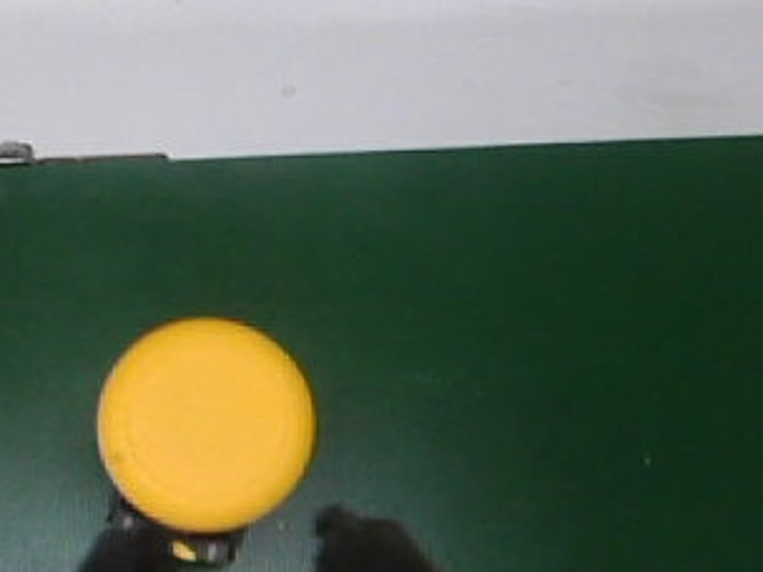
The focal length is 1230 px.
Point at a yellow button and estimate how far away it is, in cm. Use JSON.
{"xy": [204, 415], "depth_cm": 23.9}
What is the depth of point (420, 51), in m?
0.396
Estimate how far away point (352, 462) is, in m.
0.290
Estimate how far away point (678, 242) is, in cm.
31.0
